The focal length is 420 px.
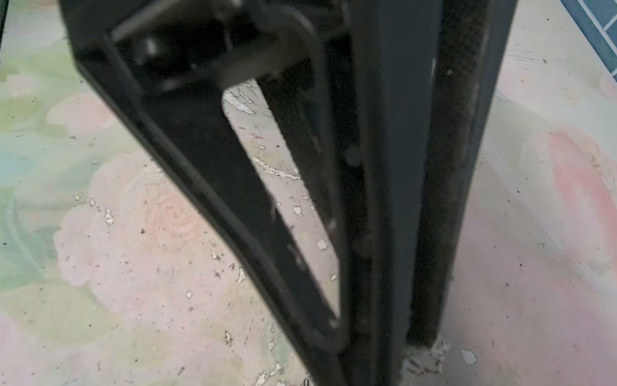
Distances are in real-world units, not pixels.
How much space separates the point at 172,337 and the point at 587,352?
0.325 m

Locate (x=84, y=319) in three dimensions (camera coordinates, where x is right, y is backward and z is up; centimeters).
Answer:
(-12.7, -26.2, -6.7)

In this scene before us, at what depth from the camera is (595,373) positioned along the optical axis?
0.337 metres

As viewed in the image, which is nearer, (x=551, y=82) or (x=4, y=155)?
(x=4, y=155)

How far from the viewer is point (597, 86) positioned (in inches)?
21.66

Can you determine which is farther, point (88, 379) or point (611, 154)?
point (611, 154)

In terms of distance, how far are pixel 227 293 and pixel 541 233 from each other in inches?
11.60

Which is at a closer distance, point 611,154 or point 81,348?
point 81,348

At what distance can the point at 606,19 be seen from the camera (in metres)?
0.596

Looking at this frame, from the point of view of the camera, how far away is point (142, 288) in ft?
0.909

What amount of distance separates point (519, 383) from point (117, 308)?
28.3 centimetres

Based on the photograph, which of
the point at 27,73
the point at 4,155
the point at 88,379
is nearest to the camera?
the point at 88,379

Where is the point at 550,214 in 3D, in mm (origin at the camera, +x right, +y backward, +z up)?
(243, -407, -19)

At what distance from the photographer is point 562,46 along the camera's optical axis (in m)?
0.577

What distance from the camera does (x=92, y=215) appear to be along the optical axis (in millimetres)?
290

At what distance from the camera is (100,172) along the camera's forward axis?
1.001 ft

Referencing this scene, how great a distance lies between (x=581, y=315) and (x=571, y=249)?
62mm

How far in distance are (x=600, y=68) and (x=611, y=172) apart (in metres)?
0.196

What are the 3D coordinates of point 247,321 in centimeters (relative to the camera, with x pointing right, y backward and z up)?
(-3.8, -28.4, -7.6)

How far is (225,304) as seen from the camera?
0.285m

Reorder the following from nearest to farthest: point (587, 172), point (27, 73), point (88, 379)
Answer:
point (88, 379)
point (27, 73)
point (587, 172)

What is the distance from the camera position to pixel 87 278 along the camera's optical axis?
0.273 m

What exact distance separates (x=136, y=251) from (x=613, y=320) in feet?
1.309
